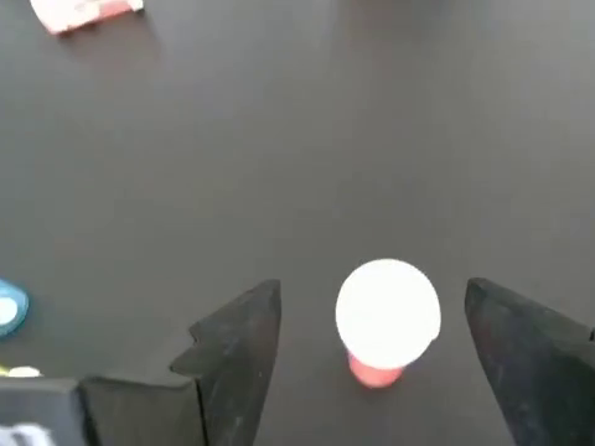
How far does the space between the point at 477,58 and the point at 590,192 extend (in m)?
0.108

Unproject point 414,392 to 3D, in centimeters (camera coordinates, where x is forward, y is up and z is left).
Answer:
(15.0, -6.5, -4.5)

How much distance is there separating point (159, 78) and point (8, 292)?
0.484 ft

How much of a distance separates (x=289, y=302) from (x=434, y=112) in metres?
0.134

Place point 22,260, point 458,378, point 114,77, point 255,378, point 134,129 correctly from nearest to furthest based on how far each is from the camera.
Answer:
point 255,378 → point 458,378 → point 22,260 → point 134,129 → point 114,77

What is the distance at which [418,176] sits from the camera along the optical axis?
0.200 m

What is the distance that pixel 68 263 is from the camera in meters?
0.198

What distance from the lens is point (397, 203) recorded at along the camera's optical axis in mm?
193

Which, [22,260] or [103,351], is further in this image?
[22,260]

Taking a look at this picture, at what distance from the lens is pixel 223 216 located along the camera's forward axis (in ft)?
0.659

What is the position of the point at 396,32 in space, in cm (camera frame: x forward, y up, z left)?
(25.8, 12.5, -6.5)

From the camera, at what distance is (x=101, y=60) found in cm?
27.3

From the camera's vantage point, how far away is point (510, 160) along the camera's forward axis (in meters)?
0.198

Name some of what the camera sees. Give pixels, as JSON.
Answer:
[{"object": "pink medicine bottle", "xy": [388, 320]}]

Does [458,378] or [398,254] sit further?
[398,254]

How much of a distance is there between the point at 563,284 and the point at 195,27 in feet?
0.891

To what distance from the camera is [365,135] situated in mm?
217

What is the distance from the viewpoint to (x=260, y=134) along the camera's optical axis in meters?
0.225
